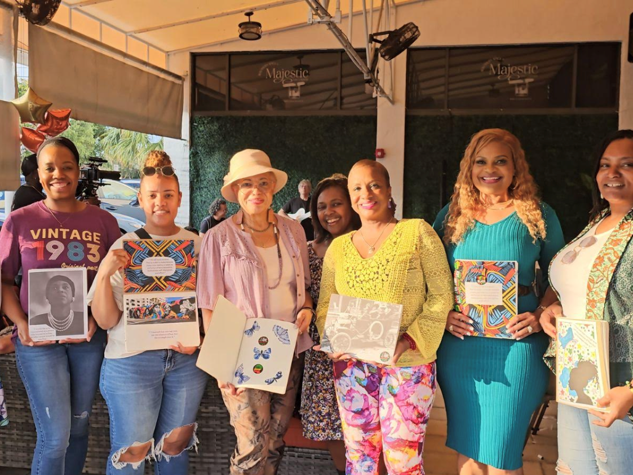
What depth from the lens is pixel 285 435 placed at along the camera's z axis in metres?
2.84

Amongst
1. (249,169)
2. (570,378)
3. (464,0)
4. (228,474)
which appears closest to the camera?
(570,378)

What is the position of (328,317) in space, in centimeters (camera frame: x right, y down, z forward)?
(5, 32, 217)

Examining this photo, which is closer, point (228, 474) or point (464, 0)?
point (228, 474)

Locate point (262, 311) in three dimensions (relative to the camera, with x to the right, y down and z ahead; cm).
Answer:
(-22, 30, 223)

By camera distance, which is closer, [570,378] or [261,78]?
[570,378]

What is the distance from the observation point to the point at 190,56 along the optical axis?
378 inches

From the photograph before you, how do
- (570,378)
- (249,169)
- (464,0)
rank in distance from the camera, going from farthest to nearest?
(464,0)
(249,169)
(570,378)

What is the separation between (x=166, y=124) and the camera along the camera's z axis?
899 centimetres

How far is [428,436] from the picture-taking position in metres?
3.82

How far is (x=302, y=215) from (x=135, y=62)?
3.37 metres

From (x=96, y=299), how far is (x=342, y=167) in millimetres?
7683

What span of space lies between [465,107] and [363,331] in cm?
781

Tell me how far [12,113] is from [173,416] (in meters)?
4.43

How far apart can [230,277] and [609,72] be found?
8.72m

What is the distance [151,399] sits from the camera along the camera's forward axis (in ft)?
7.30

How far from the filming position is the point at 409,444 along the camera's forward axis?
2120mm

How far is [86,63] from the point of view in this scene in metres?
6.64

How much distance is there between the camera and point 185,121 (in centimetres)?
977

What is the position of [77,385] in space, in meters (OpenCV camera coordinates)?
(-1.05, 0.65, 2.38)

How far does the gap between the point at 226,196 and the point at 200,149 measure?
25.4ft

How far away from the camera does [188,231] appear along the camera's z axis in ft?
8.04

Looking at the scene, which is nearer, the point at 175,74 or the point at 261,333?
the point at 261,333
